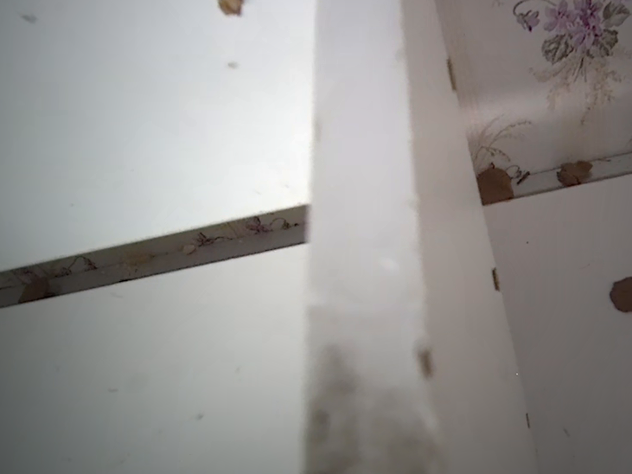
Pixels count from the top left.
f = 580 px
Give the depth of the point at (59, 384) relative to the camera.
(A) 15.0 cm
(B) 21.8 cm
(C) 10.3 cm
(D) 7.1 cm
(B) 21.8 cm
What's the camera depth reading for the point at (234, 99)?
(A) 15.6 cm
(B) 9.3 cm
(A) 15.6 cm
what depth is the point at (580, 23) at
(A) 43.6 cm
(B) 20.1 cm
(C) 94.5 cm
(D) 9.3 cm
(A) 43.6 cm
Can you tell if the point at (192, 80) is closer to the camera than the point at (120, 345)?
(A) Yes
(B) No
(A) Yes
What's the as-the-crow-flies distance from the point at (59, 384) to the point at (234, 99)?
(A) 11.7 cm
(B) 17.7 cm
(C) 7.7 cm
(A) 11.7 cm
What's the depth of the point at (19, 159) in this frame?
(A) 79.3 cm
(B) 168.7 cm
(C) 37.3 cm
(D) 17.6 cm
(D) 17.6 cm
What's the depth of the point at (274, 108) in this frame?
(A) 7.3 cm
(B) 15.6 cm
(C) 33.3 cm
(B) 15.6 cm
